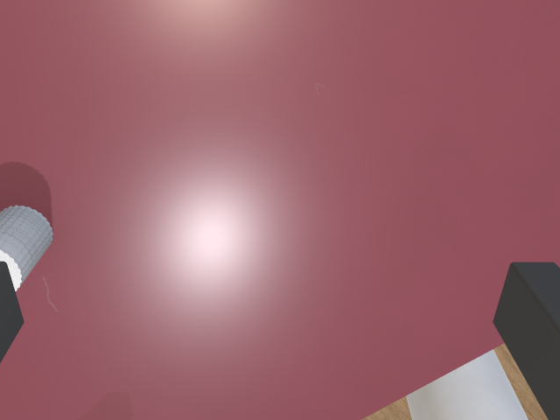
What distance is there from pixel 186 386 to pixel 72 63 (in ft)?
0.444

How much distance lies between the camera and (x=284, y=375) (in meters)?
0.212

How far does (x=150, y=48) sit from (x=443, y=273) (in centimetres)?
12.4

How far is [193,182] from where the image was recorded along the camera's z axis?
170 millimetres

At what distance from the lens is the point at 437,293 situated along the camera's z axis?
19.1 centimetres

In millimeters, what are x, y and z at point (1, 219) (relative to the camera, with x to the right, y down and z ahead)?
(-91, 3, 166)

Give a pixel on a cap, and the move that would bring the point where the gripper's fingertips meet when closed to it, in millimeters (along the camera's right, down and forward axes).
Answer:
[12,241], offset (-79, -5, 65)

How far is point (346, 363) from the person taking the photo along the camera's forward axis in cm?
20.9

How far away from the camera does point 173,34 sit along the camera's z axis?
14.7 cm

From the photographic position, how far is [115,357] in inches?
8.17

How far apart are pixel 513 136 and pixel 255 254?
0.092 m

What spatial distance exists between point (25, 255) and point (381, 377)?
14.3 cm

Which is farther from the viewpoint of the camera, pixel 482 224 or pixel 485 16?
pixel 482 224

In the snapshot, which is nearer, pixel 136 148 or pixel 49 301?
pixel 136 148

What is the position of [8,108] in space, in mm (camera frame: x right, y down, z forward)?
(-84, -31, 157)

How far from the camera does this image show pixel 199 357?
0.207 metres

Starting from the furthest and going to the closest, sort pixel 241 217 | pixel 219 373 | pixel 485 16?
1. pixel 219 373
2. pixel 241 217
3. pixel 485 16

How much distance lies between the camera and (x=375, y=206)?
6.85 inches
